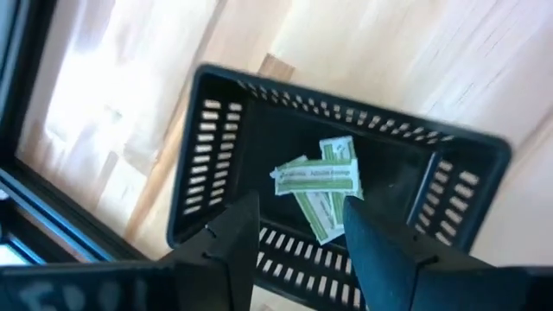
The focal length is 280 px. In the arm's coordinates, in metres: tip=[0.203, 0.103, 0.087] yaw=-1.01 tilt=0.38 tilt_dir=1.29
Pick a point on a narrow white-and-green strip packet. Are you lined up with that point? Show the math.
Narrow white-and-green strip packet: pixel (337, 147)
Where the gripper would land: (325, 178)
Error right in the picture ≈ 0.007 m
Error up in the picture ≈ 0.020 m
Picture right, in the arm's axes = (cos(yaw), sin(yaw)) = (cos(-1.01), sin(-1.01)) = (0.532, -0.847)
Picture up, in the arm's axes = (-sin(yaw), cos(yaw)) = (0.847, 0.532)
Move = error right × picture right + error up × picture up = 0.007 × (0.532, -0.847) + 0.020 × (0.847, 0.532) = (0.021, 0.005) m
Goal = tip + move = (0.203, 0.103) + (0.021, 0.005) = (0.224, 0.108) m
Length of the move = √(0.021² + 0.005²) = 0.022 m
Lined up (within 0.02 m)? 0.022 ≥ 0.02, so no
